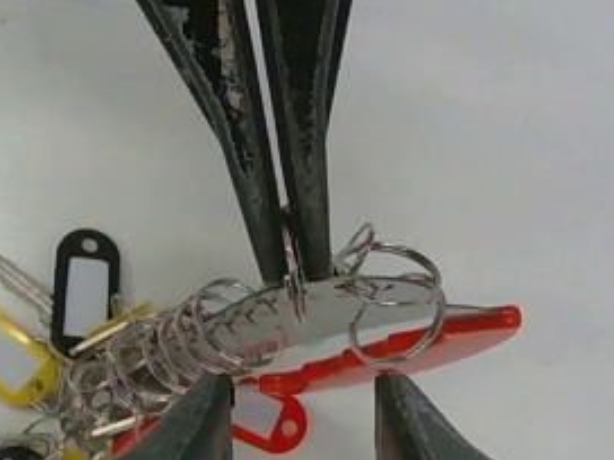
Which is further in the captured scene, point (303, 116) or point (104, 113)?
point (104, 113)

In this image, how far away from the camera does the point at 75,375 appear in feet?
0.882

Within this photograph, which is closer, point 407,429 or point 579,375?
point 407,429

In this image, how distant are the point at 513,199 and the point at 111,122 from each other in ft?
0.558

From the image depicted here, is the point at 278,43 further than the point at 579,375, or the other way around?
the point at 579,375

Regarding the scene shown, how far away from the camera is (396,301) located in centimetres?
17.5

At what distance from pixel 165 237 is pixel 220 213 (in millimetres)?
23

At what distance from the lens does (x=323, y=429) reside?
12.55 inches

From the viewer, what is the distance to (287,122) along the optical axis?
150 mm

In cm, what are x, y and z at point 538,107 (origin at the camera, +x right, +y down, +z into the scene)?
(10.4, -5.5, 40.0)

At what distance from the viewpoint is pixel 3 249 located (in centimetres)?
30.4

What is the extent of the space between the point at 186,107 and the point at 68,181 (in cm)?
5.5

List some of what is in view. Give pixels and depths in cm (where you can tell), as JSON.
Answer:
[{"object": "keys", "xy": [23, 366], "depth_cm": 29.2}, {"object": "red strap", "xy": [470, 325], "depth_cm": 20.5}, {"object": "keyring", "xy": [396, 303]}]

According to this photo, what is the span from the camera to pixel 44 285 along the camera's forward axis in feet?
1.000

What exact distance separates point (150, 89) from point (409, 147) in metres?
0.109

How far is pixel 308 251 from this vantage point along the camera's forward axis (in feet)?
0.540

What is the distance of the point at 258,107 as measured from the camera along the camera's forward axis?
15.1 centimetres

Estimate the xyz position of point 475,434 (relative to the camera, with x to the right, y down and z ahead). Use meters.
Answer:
(0.065, 0.080, 0.338)
